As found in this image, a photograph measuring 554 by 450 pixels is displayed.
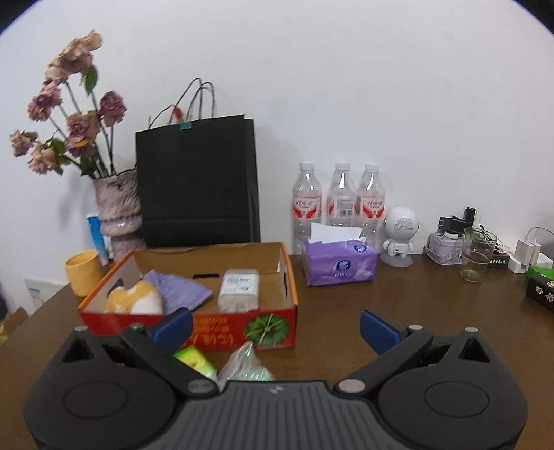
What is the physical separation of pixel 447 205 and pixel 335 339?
490 mm

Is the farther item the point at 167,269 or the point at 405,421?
the point at 167,269

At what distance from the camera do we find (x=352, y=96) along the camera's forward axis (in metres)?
0.493

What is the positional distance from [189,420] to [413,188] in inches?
25.96

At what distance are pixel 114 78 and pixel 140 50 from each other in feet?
0.365

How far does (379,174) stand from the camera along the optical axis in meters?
0.561

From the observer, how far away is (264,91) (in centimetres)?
50.7

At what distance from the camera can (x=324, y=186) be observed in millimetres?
583

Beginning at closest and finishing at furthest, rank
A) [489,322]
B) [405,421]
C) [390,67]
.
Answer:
[405,421], [489,322], [390,67]

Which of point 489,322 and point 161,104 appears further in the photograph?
point 161,104

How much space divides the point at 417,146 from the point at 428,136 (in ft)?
0.147

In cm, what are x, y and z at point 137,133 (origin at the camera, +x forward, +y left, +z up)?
(45.7, 30.1, 25.2)

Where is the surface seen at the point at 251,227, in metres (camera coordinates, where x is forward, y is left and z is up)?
(0.513, 0.052, 0.045)

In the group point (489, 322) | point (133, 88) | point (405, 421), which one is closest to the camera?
point (405, 421)

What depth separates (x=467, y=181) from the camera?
1.747 feet

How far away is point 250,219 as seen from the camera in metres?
0.505

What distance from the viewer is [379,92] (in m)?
0.480

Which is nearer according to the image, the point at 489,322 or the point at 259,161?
the point at 489,322

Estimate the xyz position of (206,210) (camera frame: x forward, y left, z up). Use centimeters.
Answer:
(50.3, 14.3, 8.0)

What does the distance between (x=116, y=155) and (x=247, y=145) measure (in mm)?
417

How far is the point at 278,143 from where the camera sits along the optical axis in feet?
1.820

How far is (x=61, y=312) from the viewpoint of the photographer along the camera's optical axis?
0.398 meters

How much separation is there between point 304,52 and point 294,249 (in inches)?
19.04
